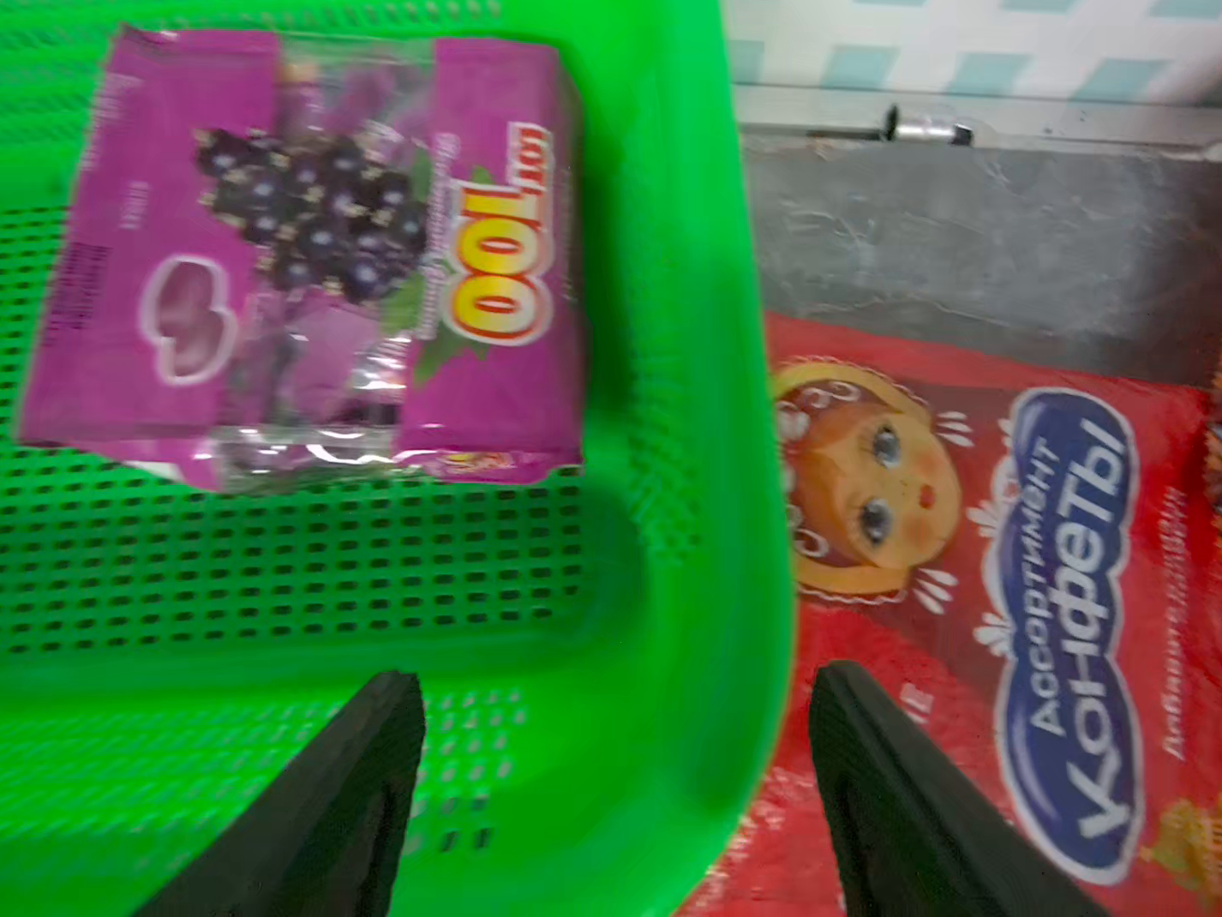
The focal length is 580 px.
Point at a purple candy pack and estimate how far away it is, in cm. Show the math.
Position in the image: (310, 308)
Edge pixels: (61, 255), (572, 272)
Span in the image = sqrt((572 - 61)**2 + (272 - 255)**2) = 511 px
Real span ~ 15.5 cm
Distance = focal length * real span / span in the image = 580 * 15.5 / 511 = 17.6 cm
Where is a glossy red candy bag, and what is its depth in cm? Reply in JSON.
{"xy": [1007, 565], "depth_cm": 16.8}
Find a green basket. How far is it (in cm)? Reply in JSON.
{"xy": [87, 644], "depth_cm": 21.2}
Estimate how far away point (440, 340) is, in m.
0.173
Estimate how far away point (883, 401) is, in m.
0.184
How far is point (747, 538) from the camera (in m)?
0.125
